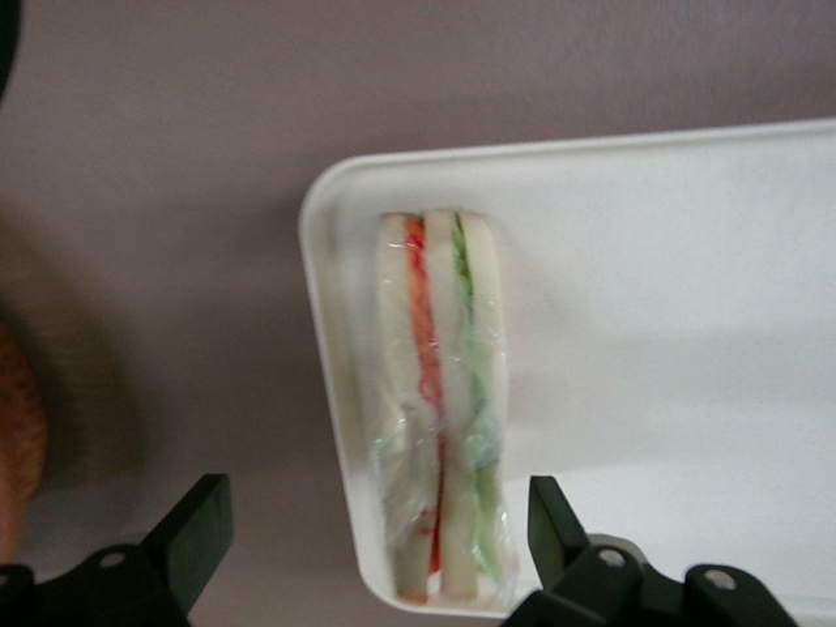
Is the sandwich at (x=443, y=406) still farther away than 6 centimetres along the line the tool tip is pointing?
nope
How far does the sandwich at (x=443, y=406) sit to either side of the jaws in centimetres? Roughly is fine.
2 right
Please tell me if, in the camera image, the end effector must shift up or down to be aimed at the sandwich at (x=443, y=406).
up
